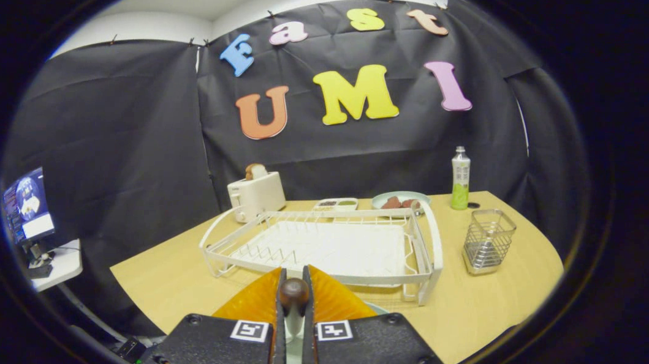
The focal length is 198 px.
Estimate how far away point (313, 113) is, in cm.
83.7
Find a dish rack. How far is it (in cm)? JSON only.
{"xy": [328, 246], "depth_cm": 42.3}
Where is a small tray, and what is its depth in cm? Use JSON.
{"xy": [335, 204], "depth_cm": 78.1}
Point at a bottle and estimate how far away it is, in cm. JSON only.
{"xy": [460, 178], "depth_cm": 43.5}
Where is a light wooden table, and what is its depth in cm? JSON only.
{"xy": [175, 277], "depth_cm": 35.9}
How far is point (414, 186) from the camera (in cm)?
74.8
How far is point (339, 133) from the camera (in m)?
0.819
